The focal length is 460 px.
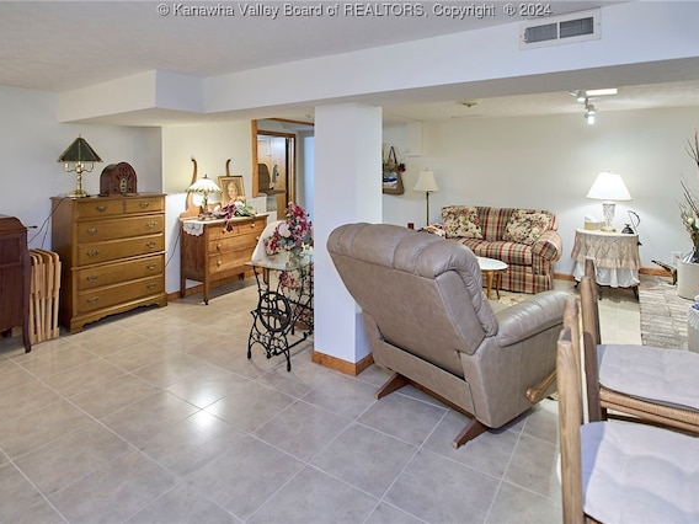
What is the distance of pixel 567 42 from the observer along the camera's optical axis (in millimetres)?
2083

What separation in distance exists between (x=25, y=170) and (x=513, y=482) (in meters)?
4.65

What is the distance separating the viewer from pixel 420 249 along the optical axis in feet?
6.98

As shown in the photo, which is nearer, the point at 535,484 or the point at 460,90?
the point at 535,484

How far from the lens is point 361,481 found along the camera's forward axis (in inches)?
86.2

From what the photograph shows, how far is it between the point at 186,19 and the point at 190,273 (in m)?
3.48

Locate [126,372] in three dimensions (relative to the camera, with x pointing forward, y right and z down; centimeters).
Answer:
(339, -164, 81)

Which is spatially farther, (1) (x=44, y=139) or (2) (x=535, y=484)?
(1) (x=44, y=139)

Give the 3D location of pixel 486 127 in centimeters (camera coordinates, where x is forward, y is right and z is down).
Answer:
(645, 194, -191)

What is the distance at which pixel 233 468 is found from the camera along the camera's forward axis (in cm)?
229

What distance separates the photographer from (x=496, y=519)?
1926mm

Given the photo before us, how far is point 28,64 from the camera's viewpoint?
315cm

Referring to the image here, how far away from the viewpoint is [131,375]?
3.33 meters

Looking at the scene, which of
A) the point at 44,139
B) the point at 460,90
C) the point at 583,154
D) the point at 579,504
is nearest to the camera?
the point at 579,504

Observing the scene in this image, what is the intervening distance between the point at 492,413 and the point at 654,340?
173cm

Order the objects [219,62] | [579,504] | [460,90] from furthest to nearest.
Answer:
1. [219,62]
2. [460,90]
3. [579,504]

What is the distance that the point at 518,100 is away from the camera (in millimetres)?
4603

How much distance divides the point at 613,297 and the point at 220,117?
15.4 ft

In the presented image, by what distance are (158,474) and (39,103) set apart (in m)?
3.70

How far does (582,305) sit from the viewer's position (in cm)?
175

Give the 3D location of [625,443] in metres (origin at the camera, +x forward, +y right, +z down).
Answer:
(1.22, 0.74, 0.49)

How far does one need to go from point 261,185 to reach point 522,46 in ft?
19.9

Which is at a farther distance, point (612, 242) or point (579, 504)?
point (612, 242)
